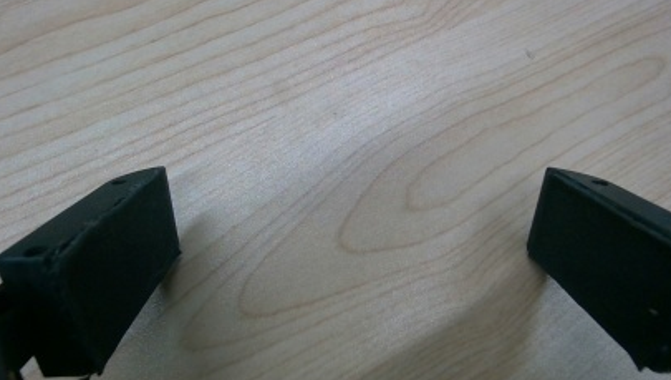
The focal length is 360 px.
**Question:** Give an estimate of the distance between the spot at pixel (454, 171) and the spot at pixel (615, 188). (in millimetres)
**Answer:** 38 mm

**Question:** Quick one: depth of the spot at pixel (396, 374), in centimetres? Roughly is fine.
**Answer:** 8 cm

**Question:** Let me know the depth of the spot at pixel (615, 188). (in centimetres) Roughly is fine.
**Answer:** 7 cm

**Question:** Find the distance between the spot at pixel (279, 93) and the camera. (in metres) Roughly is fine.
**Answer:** 0.11 m

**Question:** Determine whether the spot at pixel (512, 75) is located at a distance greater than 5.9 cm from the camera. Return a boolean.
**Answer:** true

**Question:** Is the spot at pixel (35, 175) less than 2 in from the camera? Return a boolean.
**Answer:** false

